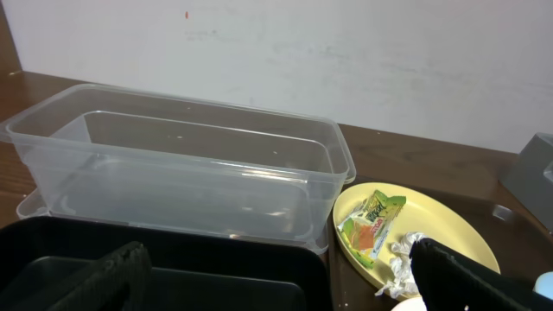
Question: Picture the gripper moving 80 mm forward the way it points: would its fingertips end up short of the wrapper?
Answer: Yes.

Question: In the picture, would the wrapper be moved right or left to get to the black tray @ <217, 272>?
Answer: left

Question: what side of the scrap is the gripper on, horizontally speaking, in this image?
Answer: left

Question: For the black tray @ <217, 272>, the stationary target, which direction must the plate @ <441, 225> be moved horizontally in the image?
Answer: left

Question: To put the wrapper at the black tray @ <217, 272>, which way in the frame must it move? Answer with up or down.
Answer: down

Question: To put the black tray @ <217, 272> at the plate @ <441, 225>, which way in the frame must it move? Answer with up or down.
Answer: up

